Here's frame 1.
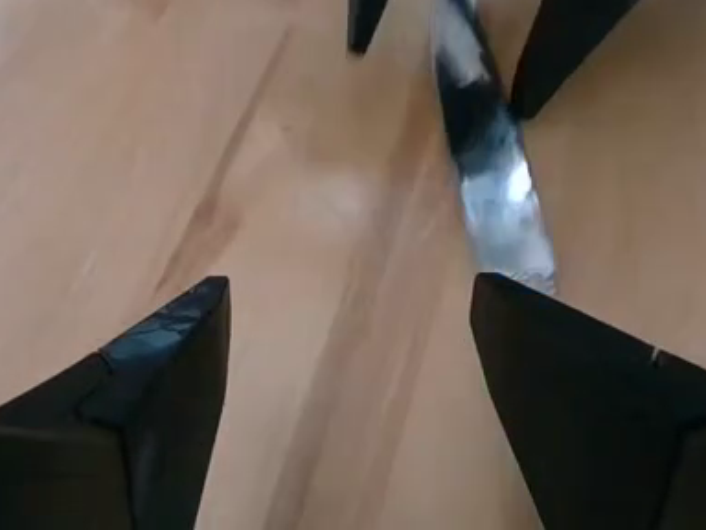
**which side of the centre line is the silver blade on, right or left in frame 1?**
right

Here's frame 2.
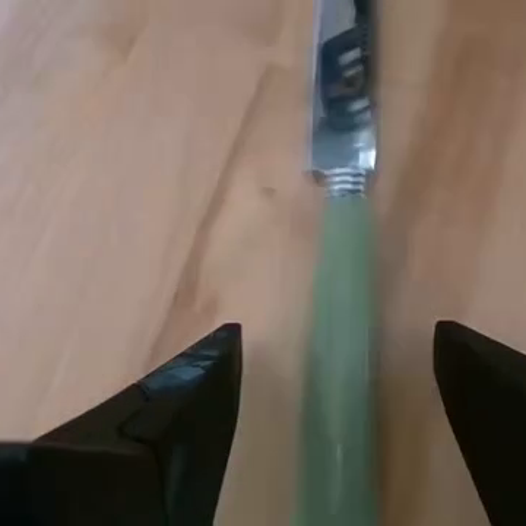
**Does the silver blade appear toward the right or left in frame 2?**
right

